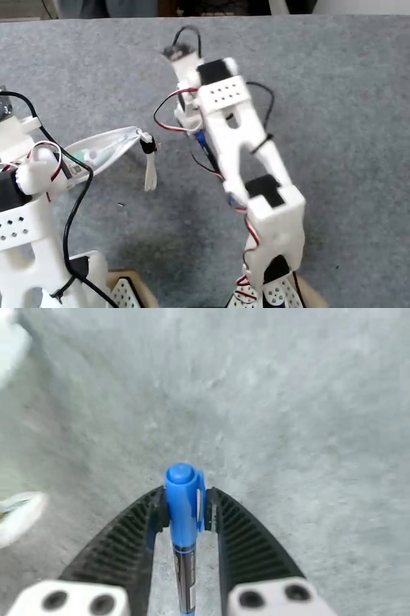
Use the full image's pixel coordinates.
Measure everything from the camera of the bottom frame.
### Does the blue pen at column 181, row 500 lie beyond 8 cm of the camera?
Yep

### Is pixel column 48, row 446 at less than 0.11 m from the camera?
Nope

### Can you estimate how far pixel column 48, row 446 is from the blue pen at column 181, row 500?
Roughly 12.3 cm

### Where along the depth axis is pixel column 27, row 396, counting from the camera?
Roughly 18.6 cm

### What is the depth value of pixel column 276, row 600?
Roughly 7.3 cm

